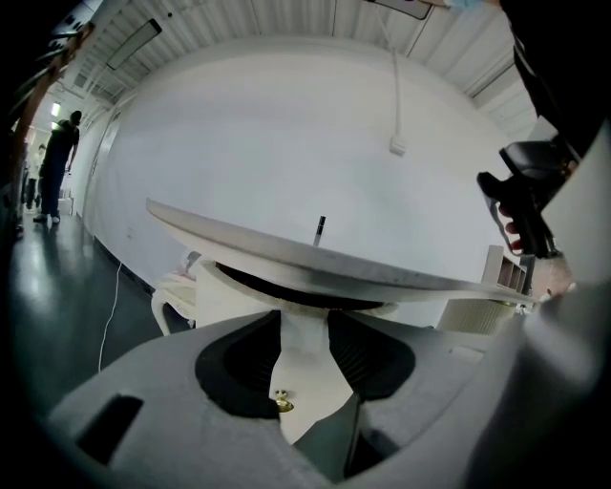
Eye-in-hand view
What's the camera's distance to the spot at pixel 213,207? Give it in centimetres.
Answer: 67.8 centimeters.
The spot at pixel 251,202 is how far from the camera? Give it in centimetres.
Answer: 66.9 centimeters.
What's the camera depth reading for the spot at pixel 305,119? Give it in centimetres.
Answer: 63.3 centimeters.
